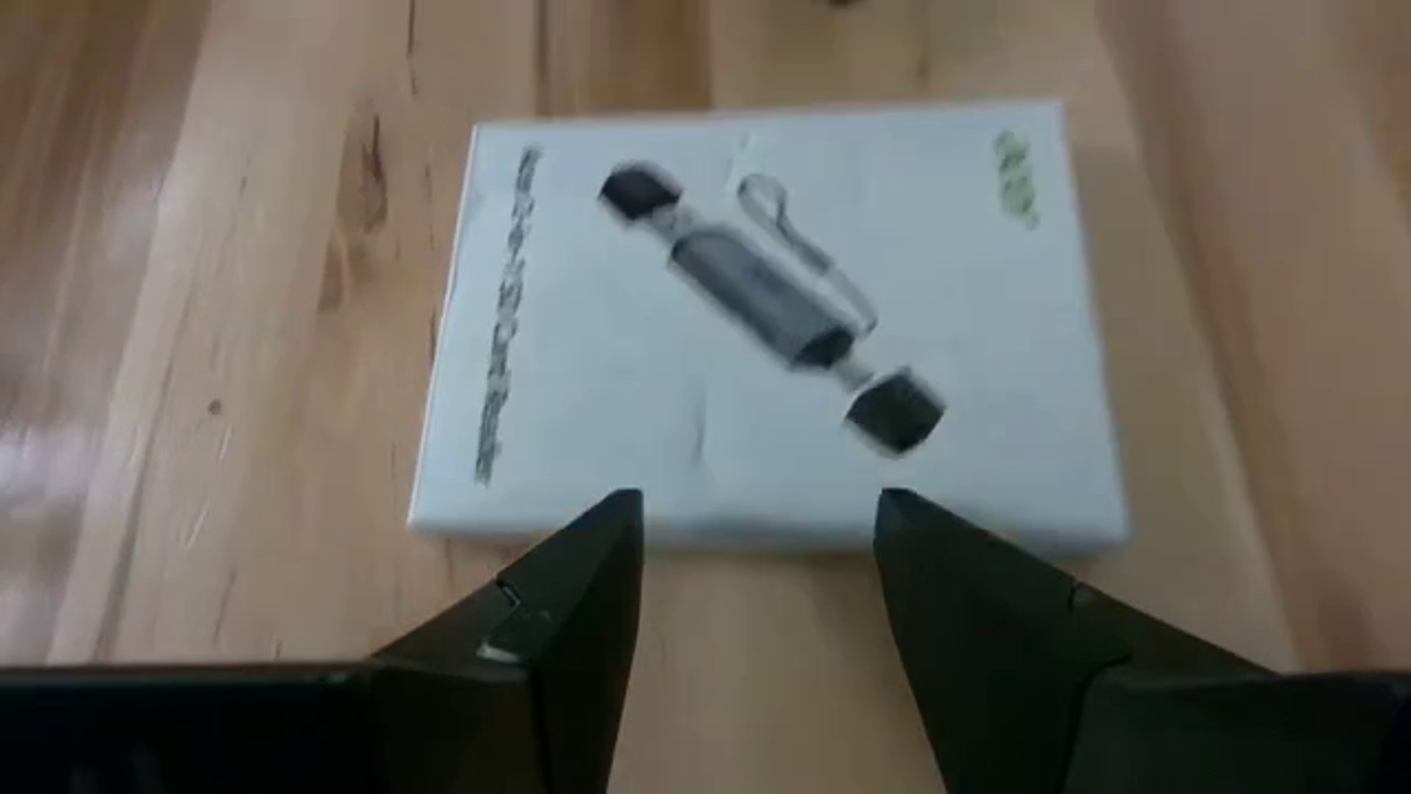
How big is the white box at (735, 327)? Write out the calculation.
Actual span ≈ 11.4 cm
Endpoints: (442, 327), (1094, 327)
Apparent span = 1094 - 442 = 652 px
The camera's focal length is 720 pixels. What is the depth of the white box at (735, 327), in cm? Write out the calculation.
Distance = focal length · actual span / apparent span = 720 · 11.4 / 652 = 12.6 cm
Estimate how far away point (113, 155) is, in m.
0.17
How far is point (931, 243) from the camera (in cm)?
12.1
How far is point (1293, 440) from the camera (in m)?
0.12
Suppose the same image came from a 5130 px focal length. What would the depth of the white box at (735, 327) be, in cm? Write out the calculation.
Distance = focal length · actual span / apparent span = 5130 · 11.4 / 652 = 89.7 cm
